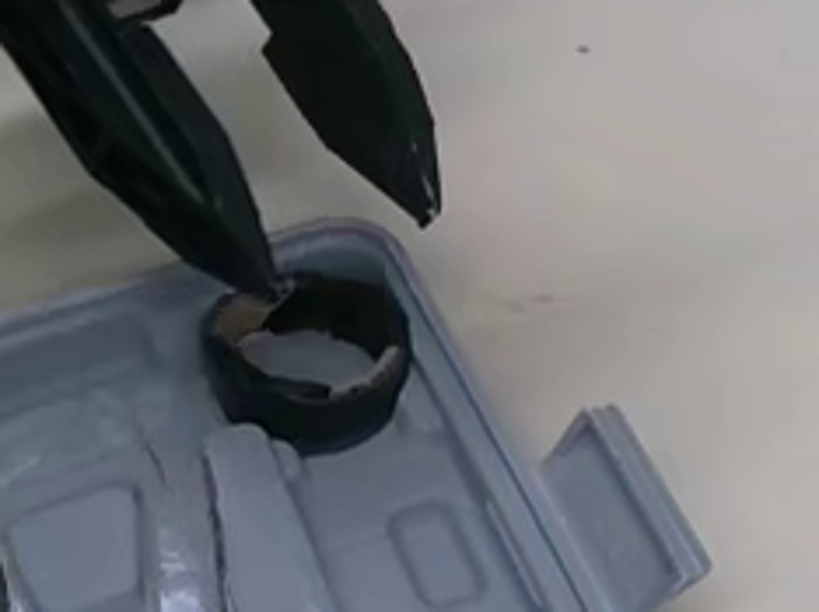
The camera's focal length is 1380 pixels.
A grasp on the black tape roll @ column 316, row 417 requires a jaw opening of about 0.042 metres.
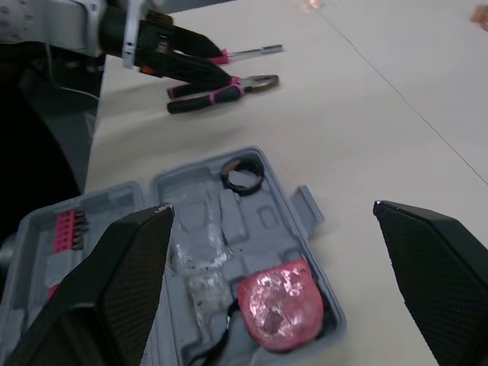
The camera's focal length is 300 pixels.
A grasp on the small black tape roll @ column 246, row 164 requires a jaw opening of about 0.044 metres.
